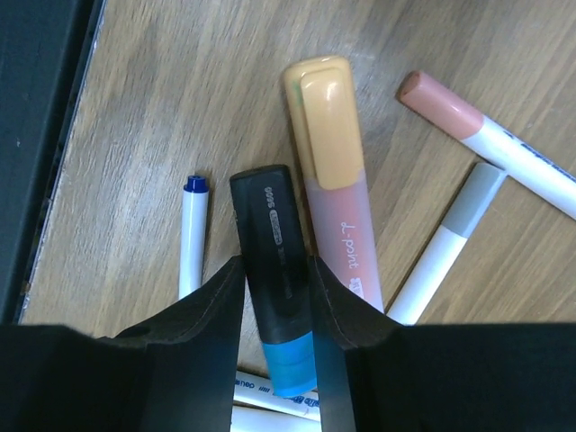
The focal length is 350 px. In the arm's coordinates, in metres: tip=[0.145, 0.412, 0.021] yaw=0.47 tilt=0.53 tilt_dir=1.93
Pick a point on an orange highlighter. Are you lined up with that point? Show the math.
Orange highlighter: pixel (329, 171)
Where the gripper would land: (276, 264)
Offset right in the picture ≈ 0.021 m
Offset up in the picture ≈ 0.041 m
Picture right, in the arm's axes = (cos(yaw), sin(yaw)) = (cos(0.47), sin(0.47)) = (0.892, 0.453)
Picture up, in the arm's axes = (-sin(yaw), cos(yaw)) = (-0.453, 0.892)
Move = offset right · picture right + offset up · picture up = 0.021 · (0.892, 0.453) + 0.041 · (-0.453, 0.892) = (0.000, 0.046) m
Target = tip + move = (0.145, 0.412) + (0.000, 0.046) = (0.145, 0.458) m
Length of the move = √(0.000² + 0.046²) = 0.046 m
Lined up (within 0.02 m)? 0.046 ≥ 0.02, so no
